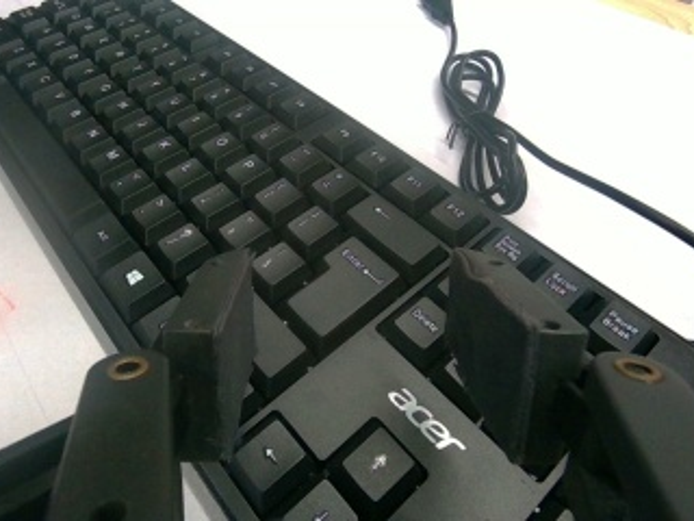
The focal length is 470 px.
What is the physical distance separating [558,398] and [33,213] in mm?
184

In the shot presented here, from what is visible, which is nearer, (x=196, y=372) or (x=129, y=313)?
(x=196, y=372)

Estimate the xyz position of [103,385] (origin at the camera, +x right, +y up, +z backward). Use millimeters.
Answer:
(-33, -17, -62)

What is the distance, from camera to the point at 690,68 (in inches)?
11.04

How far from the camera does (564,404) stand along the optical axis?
0.074 metres

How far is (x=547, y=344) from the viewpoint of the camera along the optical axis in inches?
2.84

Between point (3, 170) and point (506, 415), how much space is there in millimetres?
210

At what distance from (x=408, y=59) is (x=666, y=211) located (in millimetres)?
152

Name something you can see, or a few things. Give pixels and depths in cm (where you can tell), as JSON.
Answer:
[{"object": "cable", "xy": [491, 140]}, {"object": "keyboard", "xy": [176, 140], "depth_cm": 19.6}]

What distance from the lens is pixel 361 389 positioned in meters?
0.131

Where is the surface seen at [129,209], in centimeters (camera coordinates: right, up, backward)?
(-8.0, 1.9, -16.8)

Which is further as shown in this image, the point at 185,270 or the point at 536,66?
the point at 536,66

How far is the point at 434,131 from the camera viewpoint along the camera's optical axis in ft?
0.765

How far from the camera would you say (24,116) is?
20.0cm

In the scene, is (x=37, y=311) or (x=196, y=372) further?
(x=37, y=311)

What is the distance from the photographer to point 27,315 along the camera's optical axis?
0.158m

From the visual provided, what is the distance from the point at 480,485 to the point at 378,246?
0.076 meters

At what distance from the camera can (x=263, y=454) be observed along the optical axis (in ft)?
0.382
